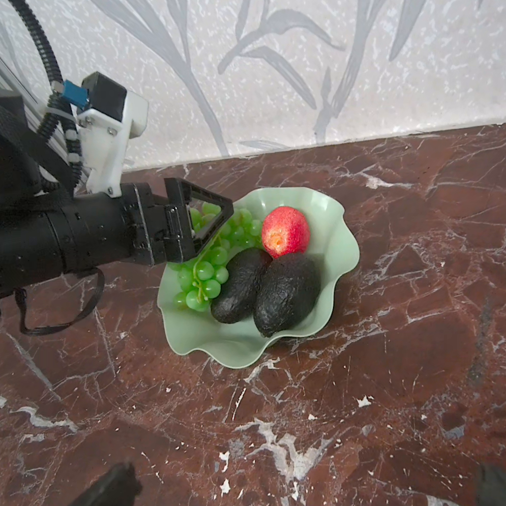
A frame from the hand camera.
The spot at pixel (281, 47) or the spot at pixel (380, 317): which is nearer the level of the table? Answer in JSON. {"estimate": "spot at pixel (380, 317)"}
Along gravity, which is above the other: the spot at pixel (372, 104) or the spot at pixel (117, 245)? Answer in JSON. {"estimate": "spot at pixel (117, 245)"}
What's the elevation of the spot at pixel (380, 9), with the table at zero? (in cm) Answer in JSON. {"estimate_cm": 14.7}
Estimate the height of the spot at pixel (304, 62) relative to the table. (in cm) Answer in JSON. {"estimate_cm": 10.8}
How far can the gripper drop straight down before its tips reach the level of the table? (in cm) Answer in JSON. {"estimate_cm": 21.2}
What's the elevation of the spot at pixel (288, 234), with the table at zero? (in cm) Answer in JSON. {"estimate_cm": 6.2}
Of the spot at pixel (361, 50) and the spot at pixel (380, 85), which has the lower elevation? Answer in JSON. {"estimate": "spot at pixel (380, 85)"}
